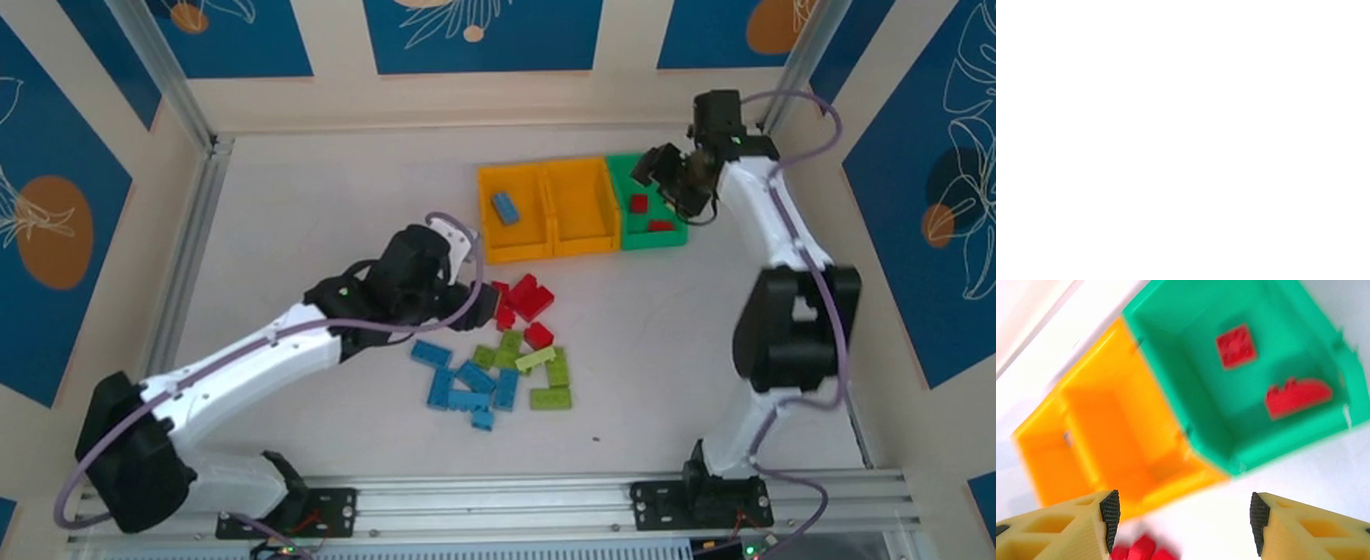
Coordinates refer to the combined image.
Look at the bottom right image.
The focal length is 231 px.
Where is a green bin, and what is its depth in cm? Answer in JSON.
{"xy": [1188, 397], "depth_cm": 20.6}
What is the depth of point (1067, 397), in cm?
25.5
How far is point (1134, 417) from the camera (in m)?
0.303
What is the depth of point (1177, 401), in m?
0.186
